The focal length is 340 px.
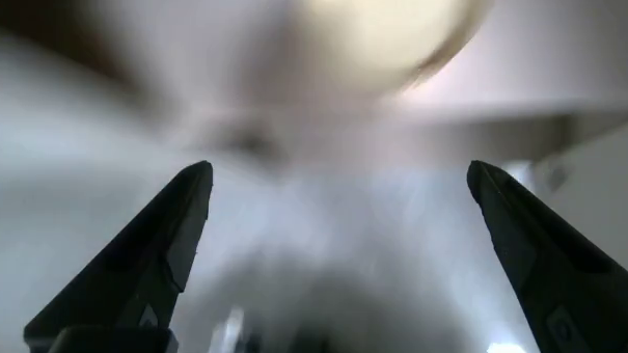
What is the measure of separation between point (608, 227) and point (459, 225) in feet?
1.23

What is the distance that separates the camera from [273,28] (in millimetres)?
352

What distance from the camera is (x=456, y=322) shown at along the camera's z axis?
0.65 m

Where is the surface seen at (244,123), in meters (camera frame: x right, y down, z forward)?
(-0.071, -0.055, 0.350)

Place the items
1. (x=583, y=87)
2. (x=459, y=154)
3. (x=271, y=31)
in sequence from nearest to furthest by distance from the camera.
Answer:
1. (x=583, y=87)
2. (x=271, y=31)
3. (x=459, y=154)

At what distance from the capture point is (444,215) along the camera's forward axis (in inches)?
26.45

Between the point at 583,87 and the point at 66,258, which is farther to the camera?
the point at 66,258

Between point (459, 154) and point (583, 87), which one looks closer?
point (583, 87)

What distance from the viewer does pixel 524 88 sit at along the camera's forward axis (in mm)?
277

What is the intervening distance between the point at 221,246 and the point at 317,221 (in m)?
0.23

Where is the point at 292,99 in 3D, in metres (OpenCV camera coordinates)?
(-0.021, -0.076, 0.338)

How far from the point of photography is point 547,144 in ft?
1.32

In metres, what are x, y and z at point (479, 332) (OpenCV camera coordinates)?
(0.309, 0.293, 0.634)

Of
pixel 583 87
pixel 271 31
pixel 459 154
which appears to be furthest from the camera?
pixel 459 154

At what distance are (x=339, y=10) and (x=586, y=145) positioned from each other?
264 millimetres

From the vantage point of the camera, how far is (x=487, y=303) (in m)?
0.64

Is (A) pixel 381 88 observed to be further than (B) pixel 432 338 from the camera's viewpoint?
No

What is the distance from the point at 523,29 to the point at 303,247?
570mm

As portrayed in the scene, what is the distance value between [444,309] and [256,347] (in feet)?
1.32

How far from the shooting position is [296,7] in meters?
0.35

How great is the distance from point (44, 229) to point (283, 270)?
1.513 feet

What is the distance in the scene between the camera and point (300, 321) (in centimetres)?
72.6

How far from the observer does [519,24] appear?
0.934 ft
